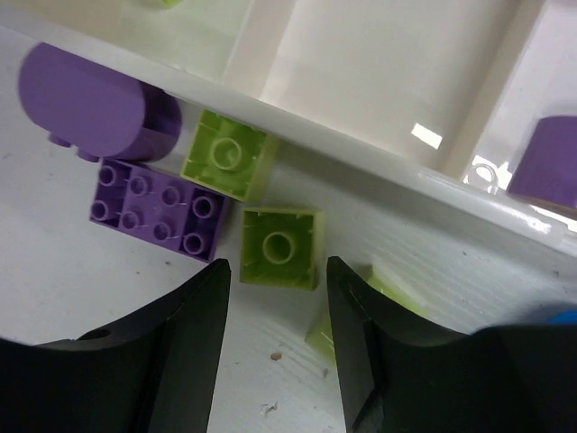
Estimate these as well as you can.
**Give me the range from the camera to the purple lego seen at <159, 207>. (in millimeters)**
156mm

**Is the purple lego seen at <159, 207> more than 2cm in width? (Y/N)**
Y

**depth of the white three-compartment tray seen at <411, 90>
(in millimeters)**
147mm

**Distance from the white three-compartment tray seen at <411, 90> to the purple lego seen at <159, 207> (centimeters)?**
11.9cm

